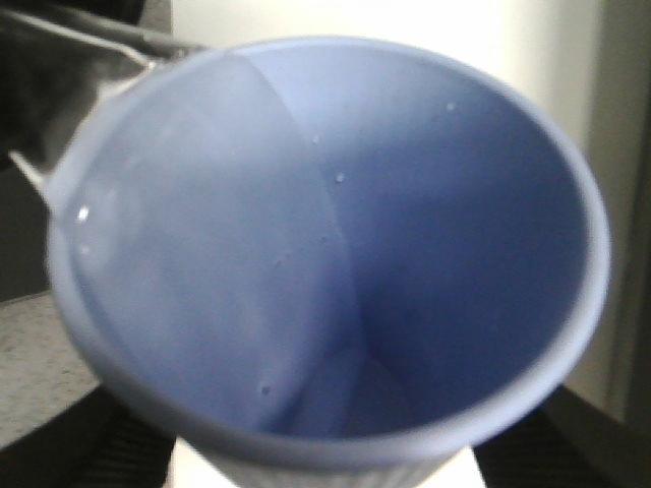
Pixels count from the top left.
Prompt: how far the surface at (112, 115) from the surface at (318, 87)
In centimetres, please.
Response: 4.7 cm.

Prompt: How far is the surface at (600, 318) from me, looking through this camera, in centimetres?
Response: 25.3 cm.

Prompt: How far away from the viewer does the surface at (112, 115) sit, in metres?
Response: 0.093 m.

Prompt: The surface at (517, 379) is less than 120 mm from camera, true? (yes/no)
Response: Yes.

